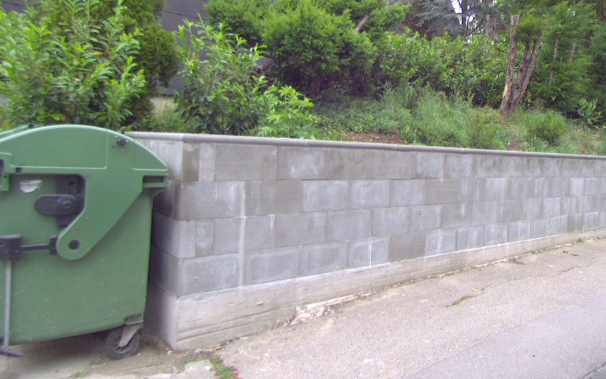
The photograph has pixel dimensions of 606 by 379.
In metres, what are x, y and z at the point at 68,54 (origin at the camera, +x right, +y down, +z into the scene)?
(-2.02, -1.14, 4.52)

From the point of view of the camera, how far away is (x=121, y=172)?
309 cm

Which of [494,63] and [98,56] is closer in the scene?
[98,56]

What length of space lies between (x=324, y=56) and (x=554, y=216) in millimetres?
3637

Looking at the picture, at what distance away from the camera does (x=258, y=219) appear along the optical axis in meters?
3.77

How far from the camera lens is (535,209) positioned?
5.99m

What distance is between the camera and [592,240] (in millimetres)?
6727

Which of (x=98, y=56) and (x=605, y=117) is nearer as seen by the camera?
(x=98, y=56)

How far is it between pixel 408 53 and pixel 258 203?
6671 mm

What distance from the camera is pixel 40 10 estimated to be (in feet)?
14.8

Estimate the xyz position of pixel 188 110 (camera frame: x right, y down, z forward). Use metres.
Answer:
(-1.17, -0.79, 5.29)

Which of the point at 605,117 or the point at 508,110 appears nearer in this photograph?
the point at 508,110

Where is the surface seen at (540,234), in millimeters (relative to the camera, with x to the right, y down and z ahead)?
(3027, 556, 6072)

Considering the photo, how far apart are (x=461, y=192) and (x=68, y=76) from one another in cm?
379

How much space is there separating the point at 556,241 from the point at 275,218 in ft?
14.6

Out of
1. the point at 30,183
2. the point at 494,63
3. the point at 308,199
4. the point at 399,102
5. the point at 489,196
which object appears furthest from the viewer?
the point at 494,63

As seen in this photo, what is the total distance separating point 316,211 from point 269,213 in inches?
17.4

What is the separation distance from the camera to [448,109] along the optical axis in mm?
8798

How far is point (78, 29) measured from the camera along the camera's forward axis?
4694mm

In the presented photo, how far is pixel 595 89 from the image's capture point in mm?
12204

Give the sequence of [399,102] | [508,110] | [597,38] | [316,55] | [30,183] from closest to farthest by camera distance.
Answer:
[30,183] → [316,55] → [399,102] → [508,110] → [597,38]

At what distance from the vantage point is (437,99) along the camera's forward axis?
9324mm

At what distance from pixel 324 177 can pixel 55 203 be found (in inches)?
76.2
